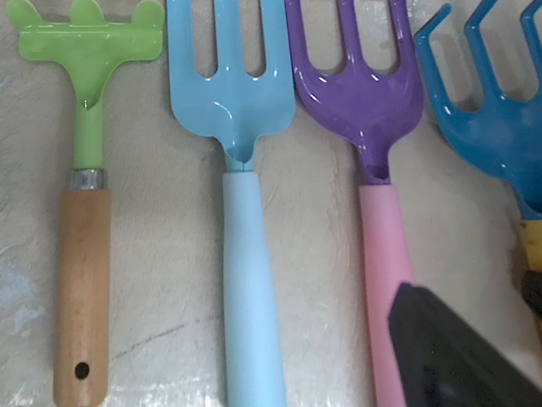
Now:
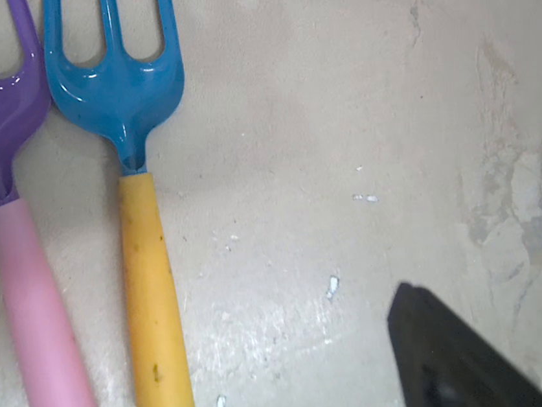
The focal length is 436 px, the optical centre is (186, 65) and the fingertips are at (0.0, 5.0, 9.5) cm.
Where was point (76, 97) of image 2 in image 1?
[454, 119]
